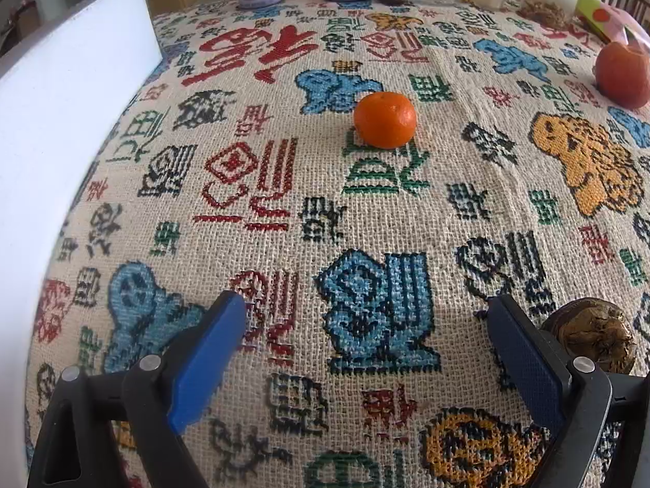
(1) Would a gripper nudging the red apple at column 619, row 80 straight to the image's closest side edge push it left or right?
A) left
B) right
Solution: B
(2) Scanning the image left to right, which of the red apple or the small orange at column 384, row 117 would the arm reach last?
A) the red apple
B) the small orange
Solution: A
